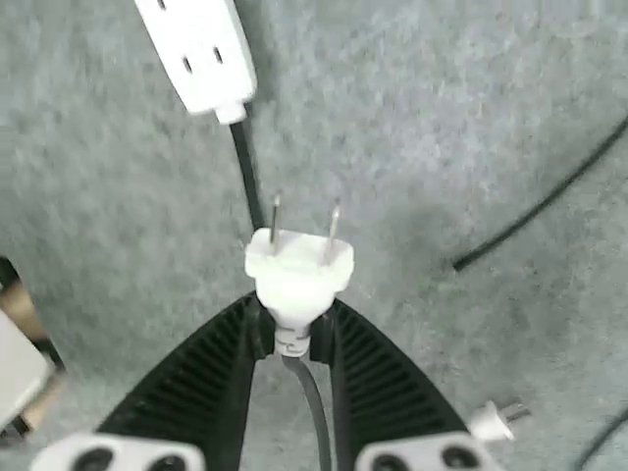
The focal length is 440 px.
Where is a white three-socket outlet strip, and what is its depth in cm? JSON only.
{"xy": [196, 49], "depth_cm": 16.3}
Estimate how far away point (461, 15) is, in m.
0.172
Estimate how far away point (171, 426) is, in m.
0.081
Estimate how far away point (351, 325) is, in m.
0.115
